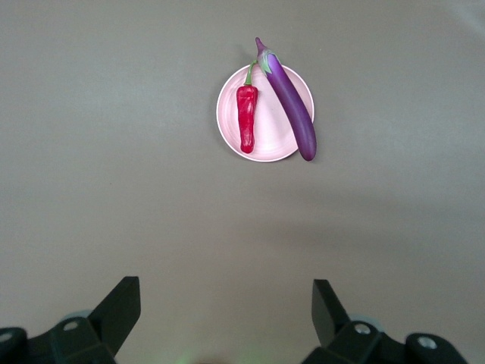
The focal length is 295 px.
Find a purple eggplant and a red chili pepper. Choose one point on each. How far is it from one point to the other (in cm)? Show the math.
Purple eggplant: pixel (292, 106), depth: about 56.0 cm
Red chili pepper: pixel (246, 118), depth: about 59.1 cm
Offset across the image: about 8.8 cm
Depth offset = 59.1 - 56.0 = 3.1 cm
Distance = sqrt(offset across the image^2 + depth offset^2) = sqrt(8.8^2 + 3.1^2) = 9.3 cm
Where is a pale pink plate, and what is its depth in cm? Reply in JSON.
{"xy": [269, 145], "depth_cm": 62.1}
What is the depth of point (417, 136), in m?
0.629
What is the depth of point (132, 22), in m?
0.591
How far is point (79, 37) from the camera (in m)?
0.593
